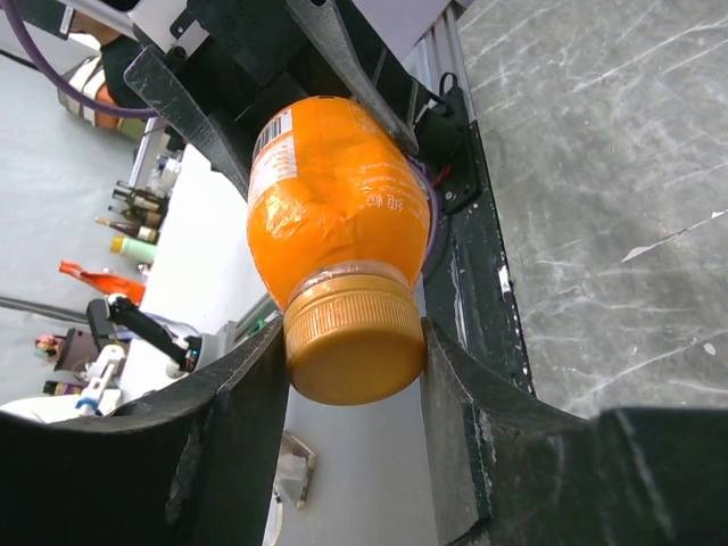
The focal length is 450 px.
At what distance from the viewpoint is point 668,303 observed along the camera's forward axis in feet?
1.02

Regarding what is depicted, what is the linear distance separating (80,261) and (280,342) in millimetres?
3800

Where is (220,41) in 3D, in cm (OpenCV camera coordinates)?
(-7.5, -11.3, 21.9)

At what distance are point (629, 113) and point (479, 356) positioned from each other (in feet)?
0.84

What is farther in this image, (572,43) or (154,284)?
(154,284)

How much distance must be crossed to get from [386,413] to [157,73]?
430mm

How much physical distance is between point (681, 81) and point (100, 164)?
3878mm

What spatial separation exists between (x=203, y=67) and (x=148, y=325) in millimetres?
851

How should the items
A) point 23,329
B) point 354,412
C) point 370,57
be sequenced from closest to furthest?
point 370,57 < point 354,412 < point 23,329

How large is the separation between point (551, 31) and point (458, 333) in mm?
354

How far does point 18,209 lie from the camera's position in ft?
10.34

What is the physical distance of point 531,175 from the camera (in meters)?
0.46

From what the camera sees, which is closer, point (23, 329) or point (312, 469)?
point (312, 469)

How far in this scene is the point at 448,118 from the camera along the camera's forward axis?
0.57m

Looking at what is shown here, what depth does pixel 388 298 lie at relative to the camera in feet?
0.41

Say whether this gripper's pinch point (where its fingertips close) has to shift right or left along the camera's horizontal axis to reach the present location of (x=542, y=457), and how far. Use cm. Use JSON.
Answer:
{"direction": "right", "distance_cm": 1.7}

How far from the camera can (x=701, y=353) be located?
284mm

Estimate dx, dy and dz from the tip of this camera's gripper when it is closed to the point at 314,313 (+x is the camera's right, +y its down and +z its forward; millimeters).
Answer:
(-10, -7, -29)

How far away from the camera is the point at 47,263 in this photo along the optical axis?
10.435 feet

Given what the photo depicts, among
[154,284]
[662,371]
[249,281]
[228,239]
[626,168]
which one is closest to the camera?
[662,371]

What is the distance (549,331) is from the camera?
15.07 inches

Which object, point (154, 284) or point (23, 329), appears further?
point (23, 329)

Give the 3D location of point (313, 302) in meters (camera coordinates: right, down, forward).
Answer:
(-0.016, 0.009, 0.123)

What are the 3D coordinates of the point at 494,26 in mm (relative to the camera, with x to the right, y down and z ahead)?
(164, -327, 595)

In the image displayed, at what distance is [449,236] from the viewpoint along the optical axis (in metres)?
0.53

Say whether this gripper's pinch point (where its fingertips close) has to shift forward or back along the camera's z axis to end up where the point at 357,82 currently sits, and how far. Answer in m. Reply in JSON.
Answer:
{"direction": "forward", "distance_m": 0.032}

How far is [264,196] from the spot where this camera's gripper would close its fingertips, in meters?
0.05
